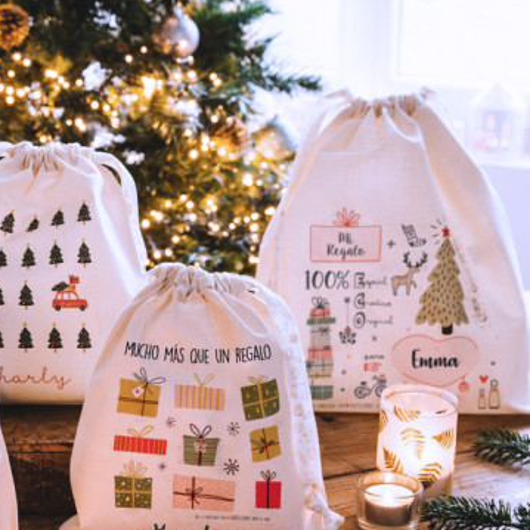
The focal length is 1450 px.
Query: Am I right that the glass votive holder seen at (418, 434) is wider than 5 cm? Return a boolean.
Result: true
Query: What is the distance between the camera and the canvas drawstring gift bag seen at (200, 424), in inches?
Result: Maybe 47.2 in.
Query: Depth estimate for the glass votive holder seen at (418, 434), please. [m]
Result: It's roughly 1.293 m from the lens.
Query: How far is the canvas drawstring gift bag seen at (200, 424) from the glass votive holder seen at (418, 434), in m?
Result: Roughly 0.221 m.
